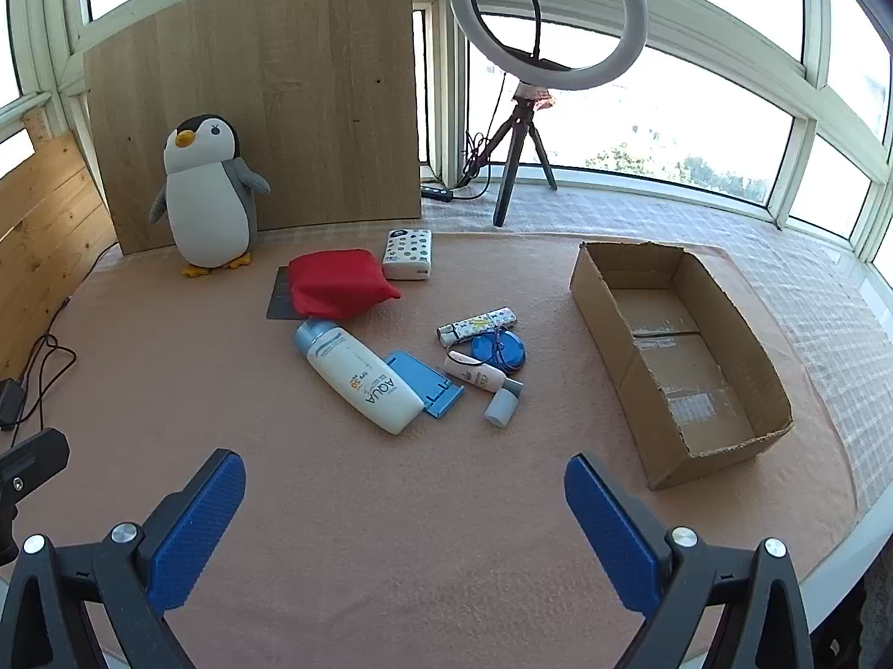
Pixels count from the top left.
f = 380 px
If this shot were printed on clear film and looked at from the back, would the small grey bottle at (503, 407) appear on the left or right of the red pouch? Left
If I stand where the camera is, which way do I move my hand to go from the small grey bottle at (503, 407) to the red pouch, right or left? Left
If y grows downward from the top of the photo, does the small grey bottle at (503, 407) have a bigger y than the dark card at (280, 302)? Yes
